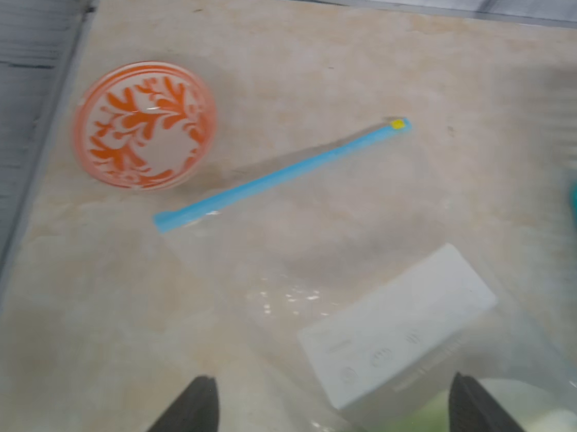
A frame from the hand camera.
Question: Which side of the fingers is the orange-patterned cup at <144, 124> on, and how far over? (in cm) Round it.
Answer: 17 cm left

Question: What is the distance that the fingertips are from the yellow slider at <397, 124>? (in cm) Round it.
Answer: about 31 cm

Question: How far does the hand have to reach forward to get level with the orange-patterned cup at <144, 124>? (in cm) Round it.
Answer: about 26 cm

